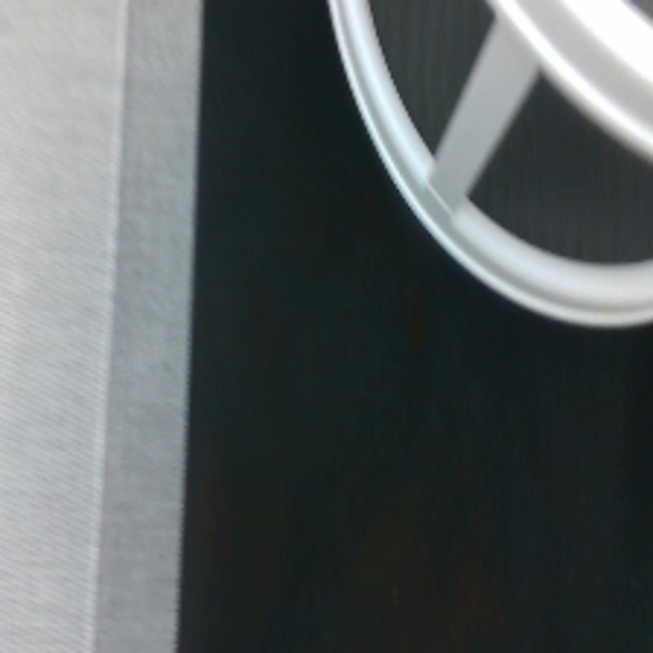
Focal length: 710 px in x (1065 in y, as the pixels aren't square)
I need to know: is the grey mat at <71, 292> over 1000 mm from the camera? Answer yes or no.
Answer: No
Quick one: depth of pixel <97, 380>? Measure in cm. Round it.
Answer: About 38 cm
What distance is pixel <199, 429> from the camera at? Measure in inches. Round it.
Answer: About 15 in
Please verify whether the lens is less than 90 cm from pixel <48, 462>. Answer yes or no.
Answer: Yes
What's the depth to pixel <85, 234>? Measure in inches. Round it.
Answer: About 15 in
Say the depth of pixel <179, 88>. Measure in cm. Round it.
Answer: About 40 cm
